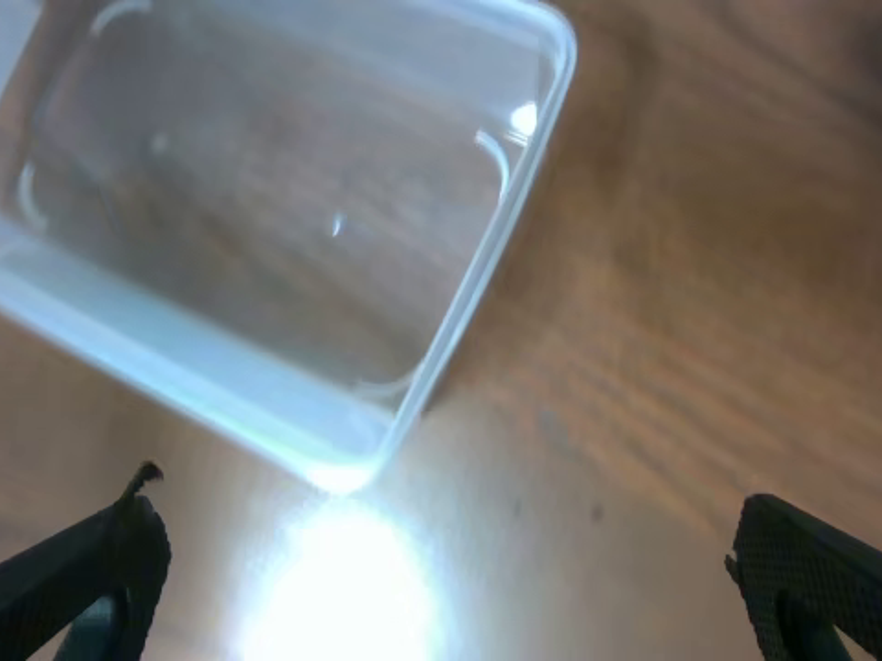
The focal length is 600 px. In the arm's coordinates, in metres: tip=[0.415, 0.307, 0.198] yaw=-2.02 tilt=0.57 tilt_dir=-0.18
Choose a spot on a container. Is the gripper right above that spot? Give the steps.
Container: pixel (212, 180)
Where the gripper would land: (516, 446)
Gap right in the picture ≈ -0.169 m
Gap up in the picture ≈ 0.144 m
Picture right, in the arm's axes = (cos(yaw), sin(yaw)) = (cos(-2.02), sin(-2.02)) = (-0.434, -0.901)
Picture up, in the arm's axes = (-sin(yaw), cos(yaw)) = (0.901, -0.434)
Move = gap right × picture right + gap up × picture up = -0.169 × (-0.434, -0.901) + 0.144 × (0.901, -0.434) = (0.203, 0.090) m
Target = tip + move = (0.415, 0.307) + (0.203, 0.090) = (0.618, 0.397) m
Distance to move = √(0.203² + 0.090²) = 0.222 m
Lined up (within 0.02 m)? 0.222 ≥ 0.02, so no
